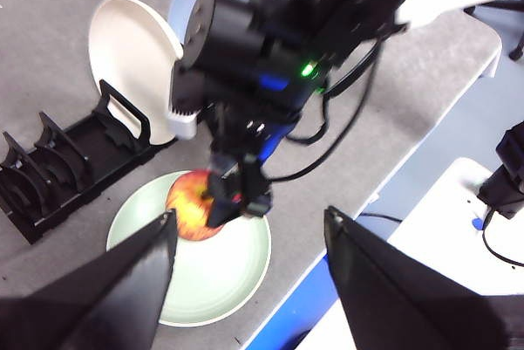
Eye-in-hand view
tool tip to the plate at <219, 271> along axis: 29.2 centimetres
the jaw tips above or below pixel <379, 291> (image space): Above
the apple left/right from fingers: Left by 7.7 centimetres
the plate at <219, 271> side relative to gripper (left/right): Left
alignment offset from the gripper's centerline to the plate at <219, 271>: Left by 4.0 centimetres, then down by 25.3 centimetres
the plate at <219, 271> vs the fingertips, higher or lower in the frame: Lower
